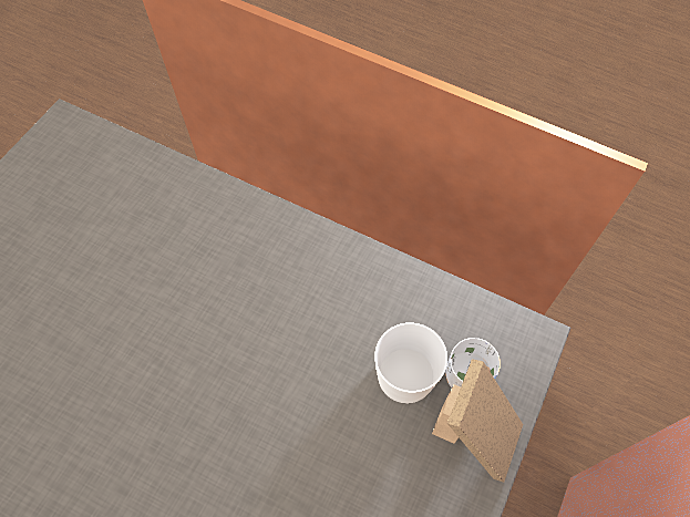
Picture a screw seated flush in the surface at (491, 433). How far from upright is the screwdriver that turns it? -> 61°
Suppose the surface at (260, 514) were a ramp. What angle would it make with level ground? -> 0°
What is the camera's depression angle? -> 62°
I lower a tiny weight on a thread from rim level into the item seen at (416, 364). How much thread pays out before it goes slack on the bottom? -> 92 mm
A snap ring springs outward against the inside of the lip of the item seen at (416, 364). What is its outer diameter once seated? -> 107 mm
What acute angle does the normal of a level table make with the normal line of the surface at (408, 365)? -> 0°
